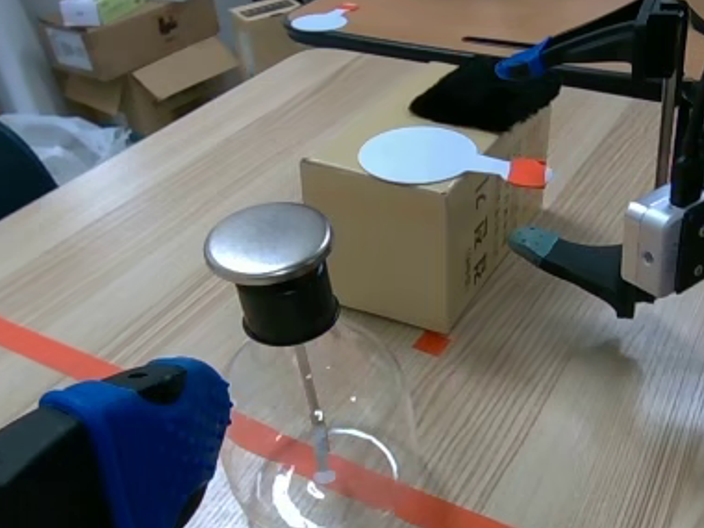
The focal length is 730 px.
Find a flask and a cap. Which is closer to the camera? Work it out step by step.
Flask: pixel (308, 375), depth ≈ 30.5 cm
Cap: pixel (271, 249), depth ≈ 27.2 cm
Comparison: 27.2 < 30.5
Answer: cap
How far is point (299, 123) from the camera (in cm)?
69.7
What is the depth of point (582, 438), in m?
0.400
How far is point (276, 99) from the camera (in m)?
0.739
